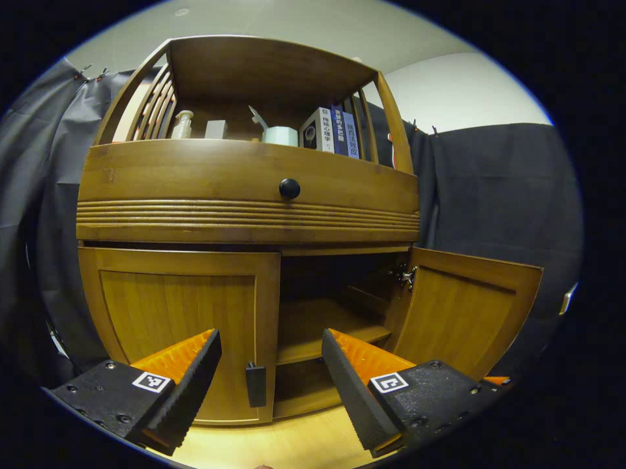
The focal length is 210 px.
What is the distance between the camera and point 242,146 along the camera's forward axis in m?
0.216

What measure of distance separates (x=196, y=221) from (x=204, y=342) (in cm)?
14.4

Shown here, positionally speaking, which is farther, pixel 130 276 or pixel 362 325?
pixel 362 325

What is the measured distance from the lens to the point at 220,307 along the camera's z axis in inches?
8.57

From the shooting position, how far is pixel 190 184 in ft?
0.629

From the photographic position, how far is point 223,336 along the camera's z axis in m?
0.222

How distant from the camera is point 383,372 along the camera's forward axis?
0.084 metres

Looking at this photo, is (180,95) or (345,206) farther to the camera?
(180,95)

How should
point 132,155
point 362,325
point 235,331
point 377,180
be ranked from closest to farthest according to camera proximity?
1. point 132,155
2. point 235,331
3. point 377,180
4. point 362,325

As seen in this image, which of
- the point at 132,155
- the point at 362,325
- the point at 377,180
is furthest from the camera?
the point at 362,325

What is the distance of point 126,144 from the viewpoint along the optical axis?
0.489ft

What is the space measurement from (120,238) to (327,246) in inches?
10.01

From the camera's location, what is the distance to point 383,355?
10.2cm

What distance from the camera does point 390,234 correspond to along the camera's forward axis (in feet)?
1.044

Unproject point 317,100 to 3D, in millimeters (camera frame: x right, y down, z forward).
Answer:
(41, -518, 581)

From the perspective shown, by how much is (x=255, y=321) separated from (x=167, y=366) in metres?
0.173

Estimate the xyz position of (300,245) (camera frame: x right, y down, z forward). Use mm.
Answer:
(-15, 15, 257)

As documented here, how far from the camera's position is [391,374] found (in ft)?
0.245

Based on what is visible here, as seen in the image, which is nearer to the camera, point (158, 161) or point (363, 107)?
point (158, 161)

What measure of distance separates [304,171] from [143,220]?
0.666 feet

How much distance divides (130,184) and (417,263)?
1.482ft

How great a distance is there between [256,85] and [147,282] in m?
0.661

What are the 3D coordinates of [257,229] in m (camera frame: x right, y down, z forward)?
(-0.062, -0.006, 0.228)
